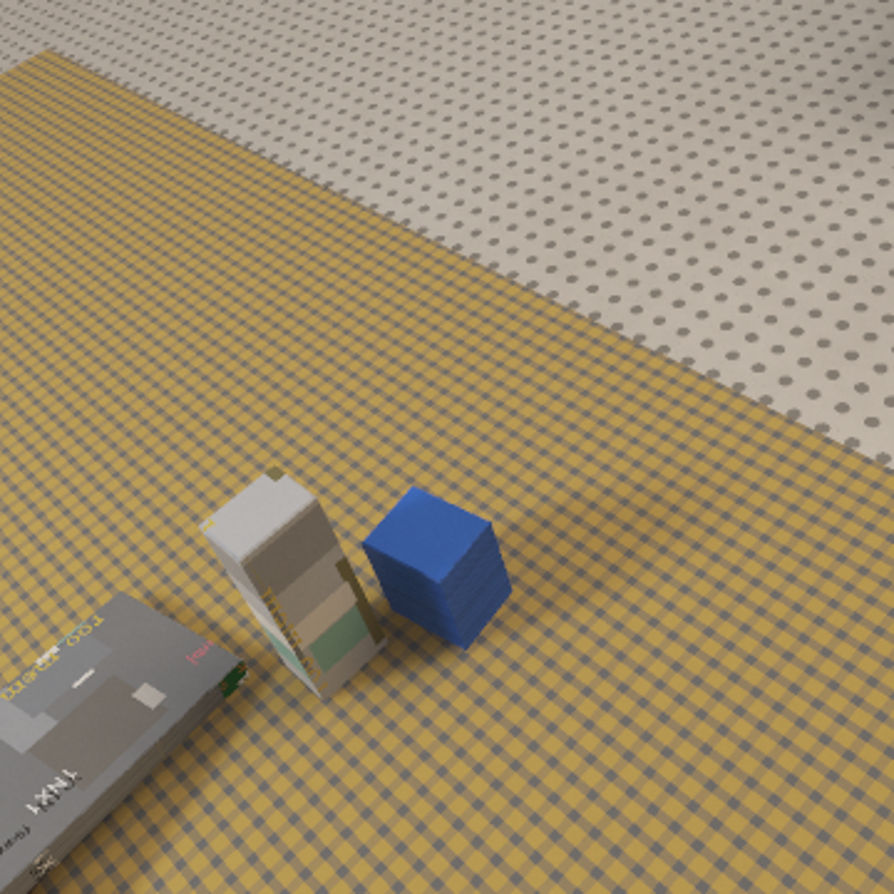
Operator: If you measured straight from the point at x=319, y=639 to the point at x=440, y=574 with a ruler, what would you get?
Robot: about 2 inches
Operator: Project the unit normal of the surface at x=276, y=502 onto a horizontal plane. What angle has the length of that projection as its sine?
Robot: about 0 degrees
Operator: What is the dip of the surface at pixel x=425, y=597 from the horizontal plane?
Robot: about 90 degrees
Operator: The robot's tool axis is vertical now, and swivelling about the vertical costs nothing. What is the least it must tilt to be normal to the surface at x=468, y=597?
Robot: about 90 degrees
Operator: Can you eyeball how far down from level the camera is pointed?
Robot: about 46 degrees
